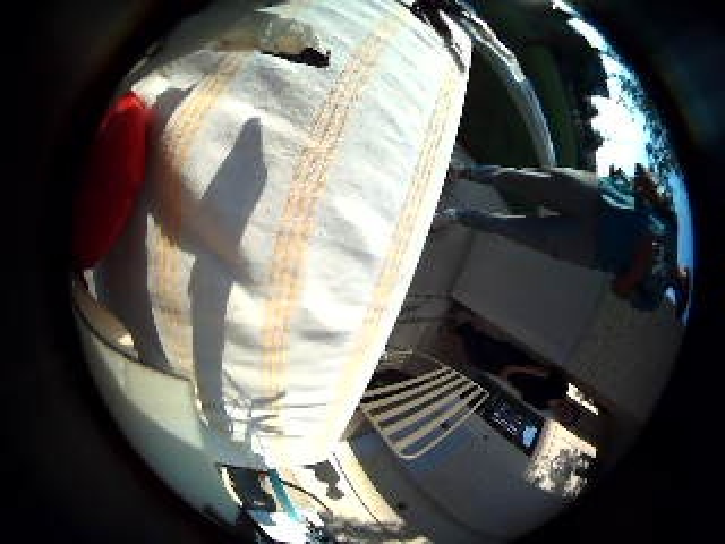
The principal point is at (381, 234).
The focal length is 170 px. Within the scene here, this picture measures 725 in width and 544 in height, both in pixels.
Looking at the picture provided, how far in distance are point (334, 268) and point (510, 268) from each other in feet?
5.032

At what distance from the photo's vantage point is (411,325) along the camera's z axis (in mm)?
1401

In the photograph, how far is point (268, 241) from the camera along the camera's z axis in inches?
2.74

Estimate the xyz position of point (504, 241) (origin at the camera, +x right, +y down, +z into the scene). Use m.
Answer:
(1.075, -0.077, 1.238)

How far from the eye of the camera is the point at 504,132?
1.297m

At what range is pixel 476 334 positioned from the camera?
4.772ft

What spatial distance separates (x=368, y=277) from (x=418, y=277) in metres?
1.208

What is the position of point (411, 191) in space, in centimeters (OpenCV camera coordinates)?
(2.1, -3.7, 10.2)

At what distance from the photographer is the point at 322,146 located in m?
0.069

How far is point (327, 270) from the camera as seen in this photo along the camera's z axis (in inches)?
3.50

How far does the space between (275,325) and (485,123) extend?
193.5 cm

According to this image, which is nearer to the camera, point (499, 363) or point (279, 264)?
point (279, 264)

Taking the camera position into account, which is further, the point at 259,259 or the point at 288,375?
the point at 288,375

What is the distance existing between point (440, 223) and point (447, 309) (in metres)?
0.955

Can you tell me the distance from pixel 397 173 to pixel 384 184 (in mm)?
12

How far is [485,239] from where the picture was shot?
4.539ft

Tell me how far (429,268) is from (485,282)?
0.553m

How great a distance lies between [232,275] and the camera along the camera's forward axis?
0.064 metres

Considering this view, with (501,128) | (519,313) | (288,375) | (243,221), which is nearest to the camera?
(243,221)

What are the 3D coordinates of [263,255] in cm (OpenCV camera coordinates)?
(-5.3, 0.2, 7.0)

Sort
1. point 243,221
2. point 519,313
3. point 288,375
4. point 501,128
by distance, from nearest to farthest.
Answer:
point 243,221 → point 288,375 → point 519,313 → point 501,128

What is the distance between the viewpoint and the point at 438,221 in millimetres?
1192

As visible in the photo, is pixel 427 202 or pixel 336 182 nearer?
pixel 336 182
